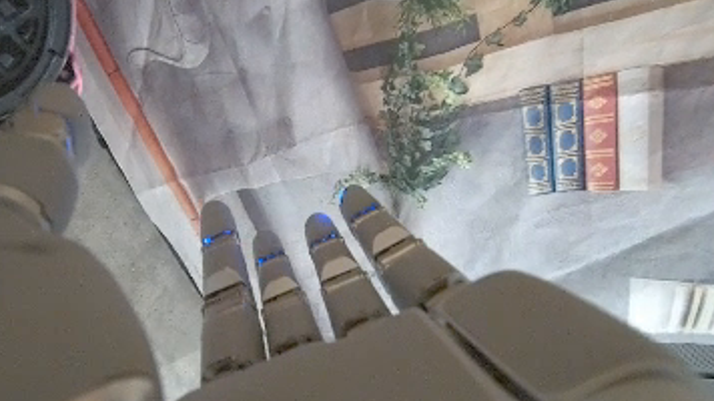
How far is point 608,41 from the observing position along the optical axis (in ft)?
1.785

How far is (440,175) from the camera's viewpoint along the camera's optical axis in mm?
681

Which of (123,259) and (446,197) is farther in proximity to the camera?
(123,259)

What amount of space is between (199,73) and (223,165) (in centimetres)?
15.9

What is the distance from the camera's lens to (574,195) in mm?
647

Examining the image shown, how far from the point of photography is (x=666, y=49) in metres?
0.534

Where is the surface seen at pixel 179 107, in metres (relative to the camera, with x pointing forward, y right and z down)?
(0.782, -0.323, -0.155)

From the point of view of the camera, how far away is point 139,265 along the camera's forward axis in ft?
3.118

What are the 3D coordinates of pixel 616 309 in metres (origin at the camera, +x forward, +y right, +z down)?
(0.716, 0.369, 0.149)

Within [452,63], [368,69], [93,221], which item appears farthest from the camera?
[93,221]

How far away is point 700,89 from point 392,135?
334 millimetres

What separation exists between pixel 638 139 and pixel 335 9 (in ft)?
1.306

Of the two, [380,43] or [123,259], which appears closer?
[380,43]

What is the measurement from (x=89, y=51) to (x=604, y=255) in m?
0.902

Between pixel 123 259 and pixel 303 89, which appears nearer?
pixel 303 89

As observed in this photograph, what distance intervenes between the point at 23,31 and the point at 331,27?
0.510 meters

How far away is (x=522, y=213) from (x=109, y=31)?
28.69 inches

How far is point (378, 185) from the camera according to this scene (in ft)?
2.544

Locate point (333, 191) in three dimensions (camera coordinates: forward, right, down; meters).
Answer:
(0.801, -0.046, -0.013)

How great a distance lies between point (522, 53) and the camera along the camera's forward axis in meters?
0.572

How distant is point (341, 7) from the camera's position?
24.95 inches

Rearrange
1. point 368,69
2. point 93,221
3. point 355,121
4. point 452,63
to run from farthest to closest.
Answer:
point 93,221 → point 355,121 → point 368,69 → point 452,63

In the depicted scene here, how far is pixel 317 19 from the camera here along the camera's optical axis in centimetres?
65.3
